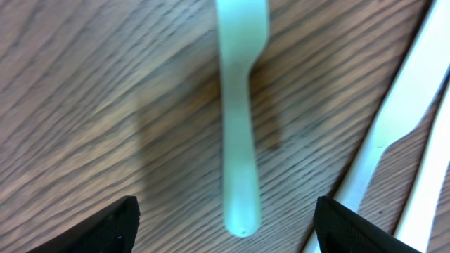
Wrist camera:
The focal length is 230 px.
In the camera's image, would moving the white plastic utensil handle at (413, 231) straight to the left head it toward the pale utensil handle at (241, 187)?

yes

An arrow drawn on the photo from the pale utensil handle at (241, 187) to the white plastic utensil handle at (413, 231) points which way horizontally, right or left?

right

